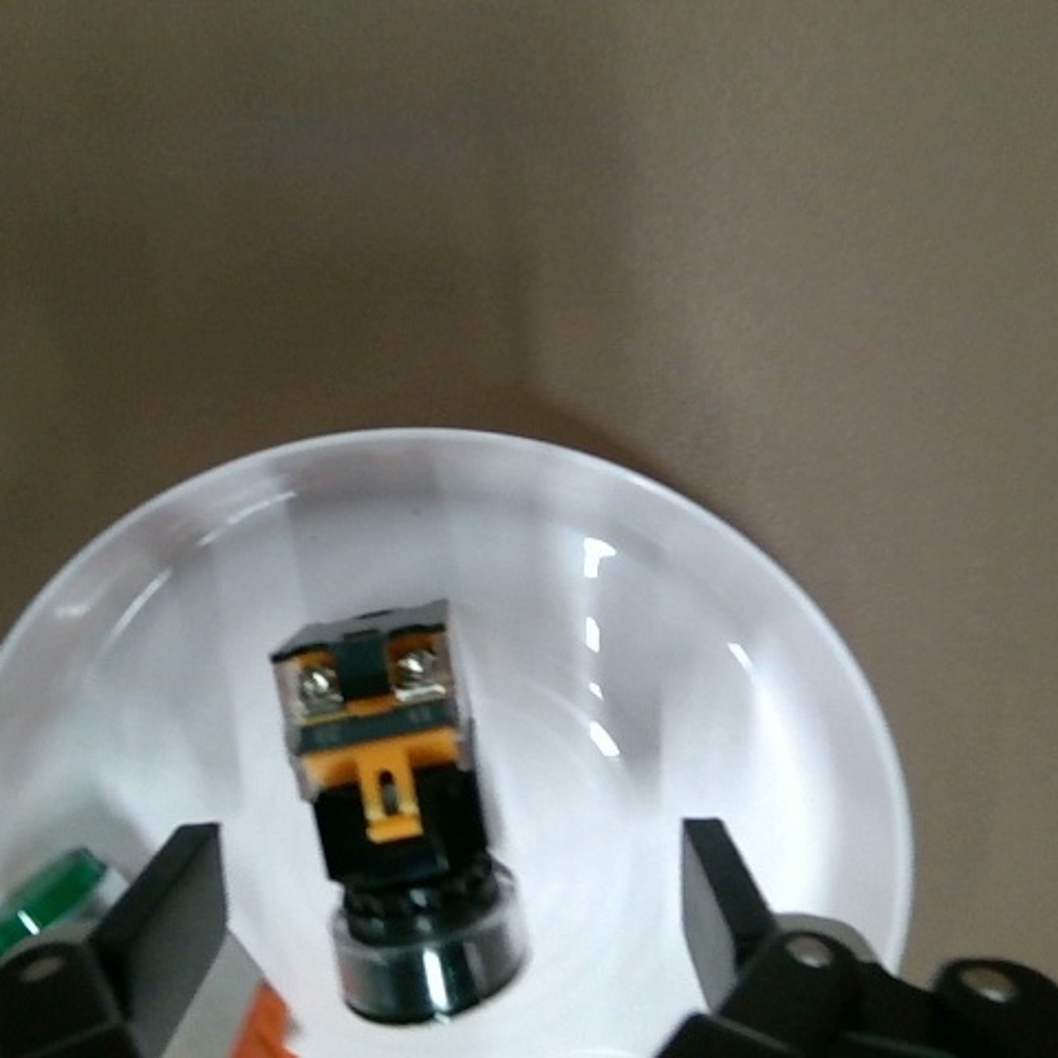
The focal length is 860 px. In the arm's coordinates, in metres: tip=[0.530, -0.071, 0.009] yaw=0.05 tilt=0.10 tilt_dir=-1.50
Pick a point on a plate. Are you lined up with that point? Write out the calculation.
Plate: at (657, 677)
Where the gripper would land: (451, 842)
Error right in the picture ≈ 0.041 m
Error up in the picture ≈ 0.029 m
Picture right, in the arm's axes = (cos(yaw), sin(yaw)) = (cos(0.05), sin(0.05)) = (0.999, 0.050)
Picture up, in the arm's axes = (-sin(yaw), cos(yaw)) = (-0.050, 0.999)
Move = error right × picture right + error up × picture up = 0.041 × (0.999, 0.050) + 0.029 × (-0.050, 0.999) = (0.040, 0.031) m
New position = tip + move = (0.530, -0.071) + (0.040, 0.031) = (0.570, -0.040) m
Length of the move = √(0.040² + 0.031²) = 0.051 m
Lined up (within 0.02 m)? 0.051 ≥ 0.02, so no
